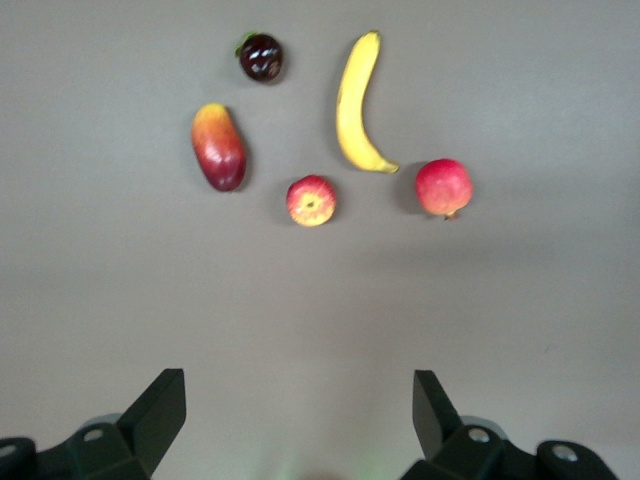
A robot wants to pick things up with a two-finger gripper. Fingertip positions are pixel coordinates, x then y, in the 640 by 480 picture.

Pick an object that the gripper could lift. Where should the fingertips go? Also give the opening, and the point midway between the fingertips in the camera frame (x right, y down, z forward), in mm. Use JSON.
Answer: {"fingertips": [[282, 187], [340, 210]], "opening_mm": 89, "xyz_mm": [-17, -65, 558]}

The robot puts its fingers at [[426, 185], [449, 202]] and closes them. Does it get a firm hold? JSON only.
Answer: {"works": false, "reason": "too_narrow"}

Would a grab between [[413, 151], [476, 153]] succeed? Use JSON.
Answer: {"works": false, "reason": "misses"}

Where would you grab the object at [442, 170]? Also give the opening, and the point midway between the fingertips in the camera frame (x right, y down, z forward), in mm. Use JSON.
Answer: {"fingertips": [[432, 217], [451, 154]], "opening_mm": 90, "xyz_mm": [167, -81, 544]}

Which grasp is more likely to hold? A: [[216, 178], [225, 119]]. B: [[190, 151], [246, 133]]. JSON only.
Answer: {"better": "B", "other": "too_narrow"}

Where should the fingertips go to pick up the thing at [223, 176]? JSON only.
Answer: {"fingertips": [[193, 159], [248, 139]]}

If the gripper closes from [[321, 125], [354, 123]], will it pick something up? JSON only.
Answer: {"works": false, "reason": "finger_hits_object"}

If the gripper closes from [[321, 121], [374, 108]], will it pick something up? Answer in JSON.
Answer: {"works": true}

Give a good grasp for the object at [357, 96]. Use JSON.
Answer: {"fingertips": [[327, 116], [369, 107]]}

